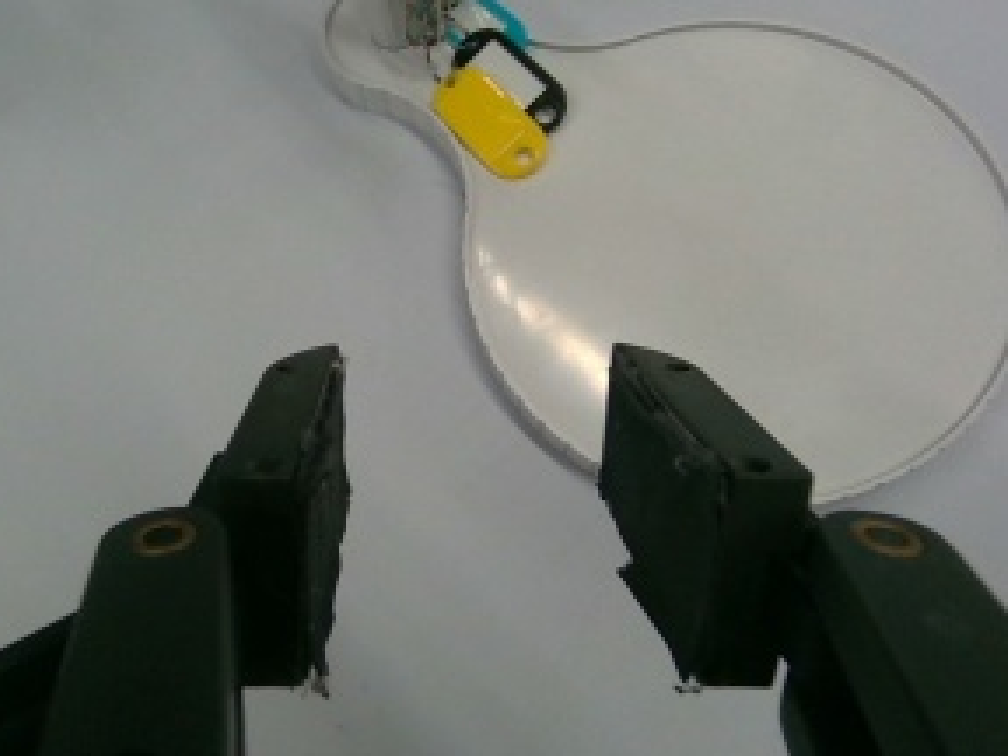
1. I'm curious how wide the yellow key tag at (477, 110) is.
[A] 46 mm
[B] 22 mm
[B]
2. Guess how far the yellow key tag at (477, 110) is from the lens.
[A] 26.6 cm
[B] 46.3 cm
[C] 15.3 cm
[A]
